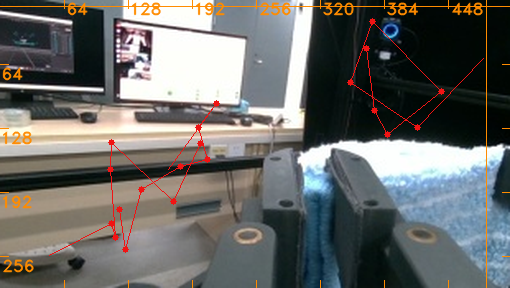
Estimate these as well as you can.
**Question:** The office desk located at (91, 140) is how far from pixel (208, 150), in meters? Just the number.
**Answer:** 0.44

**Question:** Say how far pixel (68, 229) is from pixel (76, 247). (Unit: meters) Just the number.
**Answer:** 0.62

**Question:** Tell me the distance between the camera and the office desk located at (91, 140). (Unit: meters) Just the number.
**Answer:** 1.25

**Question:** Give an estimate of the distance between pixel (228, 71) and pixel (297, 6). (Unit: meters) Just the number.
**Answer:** 3.80

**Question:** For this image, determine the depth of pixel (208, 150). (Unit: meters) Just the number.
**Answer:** 1.50

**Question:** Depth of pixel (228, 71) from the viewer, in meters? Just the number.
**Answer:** 1.81

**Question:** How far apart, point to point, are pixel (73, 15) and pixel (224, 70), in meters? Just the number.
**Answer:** 0.67

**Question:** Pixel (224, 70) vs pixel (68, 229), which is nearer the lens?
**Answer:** pixel (68, 229)

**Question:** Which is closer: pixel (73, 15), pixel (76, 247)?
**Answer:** pixel (73, 15)

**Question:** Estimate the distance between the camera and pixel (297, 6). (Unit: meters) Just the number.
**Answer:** 5.17

